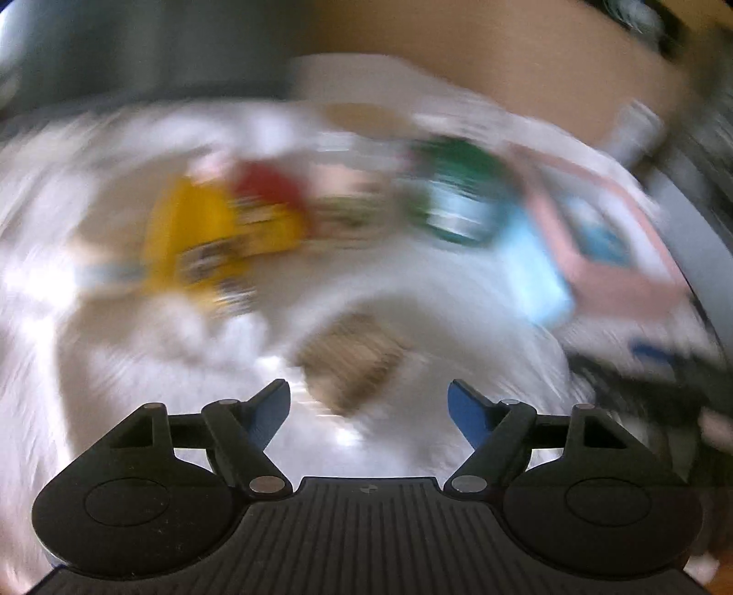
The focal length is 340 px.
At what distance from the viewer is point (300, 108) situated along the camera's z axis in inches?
12.41

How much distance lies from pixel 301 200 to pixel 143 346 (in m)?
0.155

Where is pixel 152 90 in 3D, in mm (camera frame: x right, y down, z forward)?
(-214, -211, 240)

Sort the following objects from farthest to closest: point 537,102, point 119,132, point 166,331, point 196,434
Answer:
point 537,102 > point 119,132 > point 166,331 > point 196,434

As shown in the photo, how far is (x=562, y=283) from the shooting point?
220mm

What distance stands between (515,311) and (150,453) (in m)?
0.240

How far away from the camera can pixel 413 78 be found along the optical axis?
32.9 cm

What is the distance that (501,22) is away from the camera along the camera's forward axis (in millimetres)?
295

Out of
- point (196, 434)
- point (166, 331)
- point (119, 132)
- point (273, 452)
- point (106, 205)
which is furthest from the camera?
point (119, 132)

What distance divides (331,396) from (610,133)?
55.4 centimetres

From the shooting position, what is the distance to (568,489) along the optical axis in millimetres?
52

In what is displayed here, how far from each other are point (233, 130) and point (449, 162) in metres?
0.227

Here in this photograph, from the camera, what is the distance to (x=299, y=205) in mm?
247

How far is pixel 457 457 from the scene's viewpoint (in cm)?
16.2

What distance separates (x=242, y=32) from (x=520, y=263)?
1.045 feet

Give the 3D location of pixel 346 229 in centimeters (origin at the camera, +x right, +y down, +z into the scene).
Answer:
(-1.6, -5.5, 25.4)

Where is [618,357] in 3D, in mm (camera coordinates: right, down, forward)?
(208, 46, 225)

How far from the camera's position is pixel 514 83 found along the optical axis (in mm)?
360

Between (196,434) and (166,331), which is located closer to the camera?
(196,434)

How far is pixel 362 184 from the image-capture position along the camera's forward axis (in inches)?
8.87

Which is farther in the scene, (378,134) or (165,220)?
(378,134)

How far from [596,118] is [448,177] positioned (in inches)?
14.44

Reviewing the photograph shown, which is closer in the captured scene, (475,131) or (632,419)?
(632,419)
